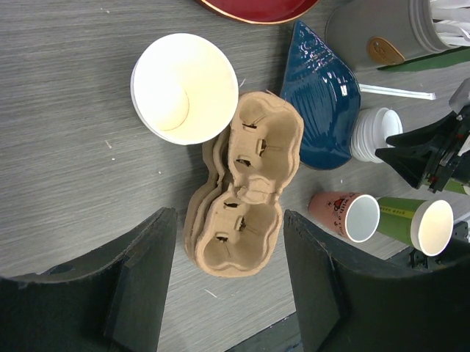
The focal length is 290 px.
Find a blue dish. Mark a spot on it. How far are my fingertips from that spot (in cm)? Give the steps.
Where the fingertips would meet: pixel (229, 212), depth ≈ 14.9 cm
Blue dish: pixel (320, 86), depth ≈ 42.3 cm
Ahead = object depth - fingertip depth = 42.3 - 14.9 = 27.4 cm
Right of the fingertips ≈ 12.8 cm
Down from the fingertips ≈ -15.3 cm
Distance = √(ahead² + right² + down²) = √(27.4² + 12.8² + (-15.3)²) = 33.9 cm
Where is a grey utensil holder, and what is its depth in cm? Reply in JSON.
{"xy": [371, 33], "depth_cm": 37.7}
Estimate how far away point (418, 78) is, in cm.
55.0
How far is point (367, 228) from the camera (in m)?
0.418
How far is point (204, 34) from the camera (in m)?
0.362
